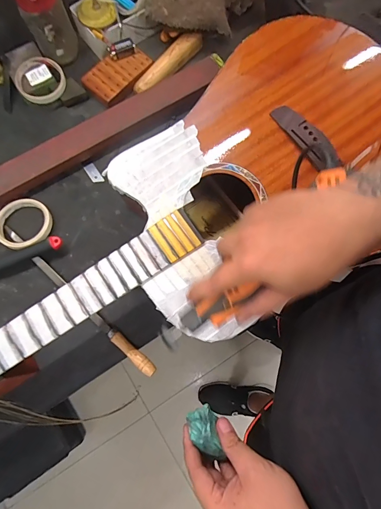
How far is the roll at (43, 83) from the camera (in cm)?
57.6
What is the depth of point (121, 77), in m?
0.578
